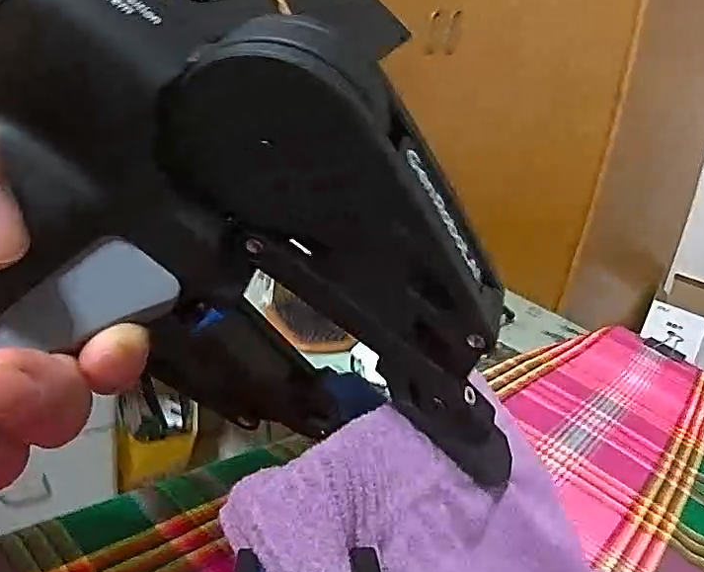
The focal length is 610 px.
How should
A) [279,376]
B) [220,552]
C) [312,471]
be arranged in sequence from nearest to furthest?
[312,471] → [279,376] → [220,552]

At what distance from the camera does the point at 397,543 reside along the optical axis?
0.14 meters

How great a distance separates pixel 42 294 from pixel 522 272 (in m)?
1.08

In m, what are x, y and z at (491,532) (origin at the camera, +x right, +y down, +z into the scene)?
(0.043, 0.073, 0.169)

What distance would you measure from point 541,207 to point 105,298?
1.05m

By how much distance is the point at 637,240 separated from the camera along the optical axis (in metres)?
1.19

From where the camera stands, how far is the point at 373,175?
0.352 feet

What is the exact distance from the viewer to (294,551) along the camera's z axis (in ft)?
0.36

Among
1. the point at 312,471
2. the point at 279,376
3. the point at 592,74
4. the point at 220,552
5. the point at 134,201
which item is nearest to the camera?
the point at 134,201

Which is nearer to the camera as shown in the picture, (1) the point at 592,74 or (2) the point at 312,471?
(2) the point at 312,471

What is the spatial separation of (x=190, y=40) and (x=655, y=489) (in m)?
0.36

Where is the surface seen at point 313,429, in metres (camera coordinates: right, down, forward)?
(-0.011, 0.043, 0.178)

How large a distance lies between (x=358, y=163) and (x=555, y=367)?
418 millimetres

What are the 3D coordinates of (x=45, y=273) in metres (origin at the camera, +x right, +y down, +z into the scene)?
(-0.054, -0.004, 0.098)

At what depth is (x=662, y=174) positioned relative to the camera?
115.6 centimetres

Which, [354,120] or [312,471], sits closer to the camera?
[354,120]

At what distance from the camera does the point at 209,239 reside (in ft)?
0.39

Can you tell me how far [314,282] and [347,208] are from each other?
0.02m

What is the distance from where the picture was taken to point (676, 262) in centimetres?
139.7

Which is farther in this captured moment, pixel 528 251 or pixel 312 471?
pixel 528 251

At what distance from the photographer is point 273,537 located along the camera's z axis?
0.11 meters

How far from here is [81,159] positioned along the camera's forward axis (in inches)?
3.96

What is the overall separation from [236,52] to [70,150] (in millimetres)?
35
